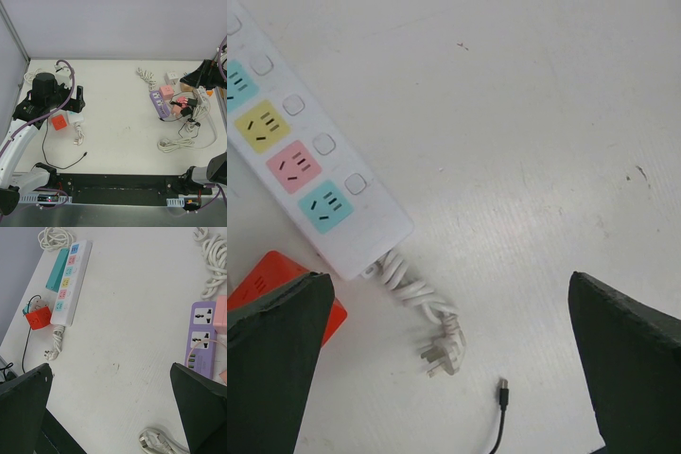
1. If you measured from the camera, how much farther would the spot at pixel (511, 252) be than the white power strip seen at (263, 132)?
5.2 centimetres.
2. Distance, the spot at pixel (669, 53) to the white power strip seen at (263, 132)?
40.6 centimetres.
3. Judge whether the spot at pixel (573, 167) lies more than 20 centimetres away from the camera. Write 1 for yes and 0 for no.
1
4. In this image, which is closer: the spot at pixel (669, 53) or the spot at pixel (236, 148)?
The spot at pixel (236, 148).
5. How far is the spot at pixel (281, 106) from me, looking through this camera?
34.3 centimetres.
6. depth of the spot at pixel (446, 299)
38.3 centimetres.
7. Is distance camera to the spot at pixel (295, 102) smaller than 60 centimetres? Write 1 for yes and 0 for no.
1
